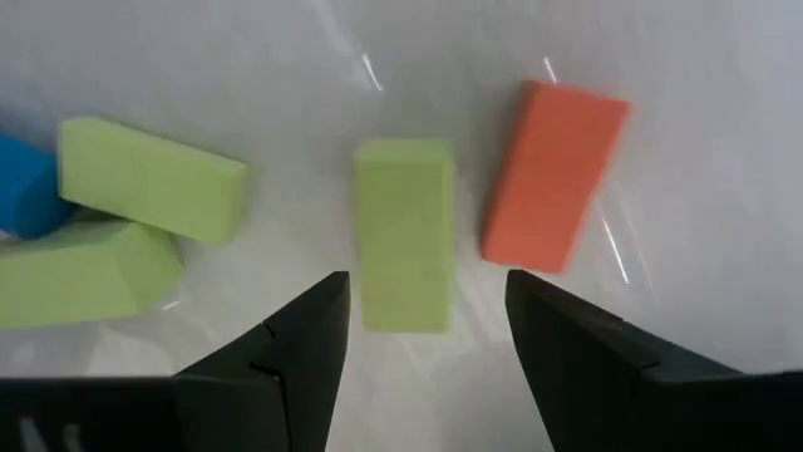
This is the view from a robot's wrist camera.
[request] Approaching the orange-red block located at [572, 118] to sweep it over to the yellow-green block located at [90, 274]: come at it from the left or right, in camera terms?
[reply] right
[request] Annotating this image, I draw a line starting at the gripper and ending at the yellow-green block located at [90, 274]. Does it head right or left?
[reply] left
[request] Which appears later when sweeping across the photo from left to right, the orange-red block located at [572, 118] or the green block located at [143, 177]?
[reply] the orange-red block
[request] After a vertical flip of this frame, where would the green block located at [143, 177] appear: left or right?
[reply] left
